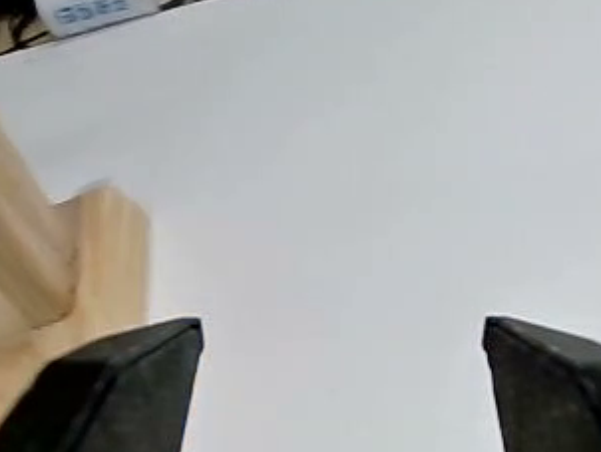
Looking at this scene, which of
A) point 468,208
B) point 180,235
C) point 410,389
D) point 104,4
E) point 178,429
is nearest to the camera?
point 178,429

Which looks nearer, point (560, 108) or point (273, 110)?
point (560, 108)

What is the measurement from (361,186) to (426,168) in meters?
0.028

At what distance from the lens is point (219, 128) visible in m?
0.315

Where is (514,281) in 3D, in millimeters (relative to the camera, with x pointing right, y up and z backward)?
(72, -19, -198)

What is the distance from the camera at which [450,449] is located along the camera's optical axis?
17.0 centimetres

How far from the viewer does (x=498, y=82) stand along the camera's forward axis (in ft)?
0.862

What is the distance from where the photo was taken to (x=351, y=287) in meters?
0.220

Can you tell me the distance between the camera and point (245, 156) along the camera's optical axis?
0.955ft

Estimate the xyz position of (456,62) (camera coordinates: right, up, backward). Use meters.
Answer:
(0.072, 0.074, -0.281)

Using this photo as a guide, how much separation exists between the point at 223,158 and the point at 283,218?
0.190 feet

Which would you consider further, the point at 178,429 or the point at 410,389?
the point at 410,389

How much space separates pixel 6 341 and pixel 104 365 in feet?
0.627

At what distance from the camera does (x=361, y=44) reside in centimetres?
31.8

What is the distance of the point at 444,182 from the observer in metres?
0.237

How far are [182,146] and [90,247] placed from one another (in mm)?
89

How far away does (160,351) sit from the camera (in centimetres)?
8.5

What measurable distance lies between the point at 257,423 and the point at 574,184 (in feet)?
0.461

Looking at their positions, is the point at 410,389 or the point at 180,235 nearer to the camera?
the point at 410,389

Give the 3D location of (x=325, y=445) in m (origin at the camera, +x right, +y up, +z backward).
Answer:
(0.008, -0.070, -0.186)

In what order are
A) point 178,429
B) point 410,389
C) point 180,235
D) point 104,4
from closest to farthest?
point 178,429 → point 410,389 → point 180,235 → point 104,4

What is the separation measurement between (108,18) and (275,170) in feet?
0.733

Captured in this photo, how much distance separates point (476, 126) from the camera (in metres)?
0.251
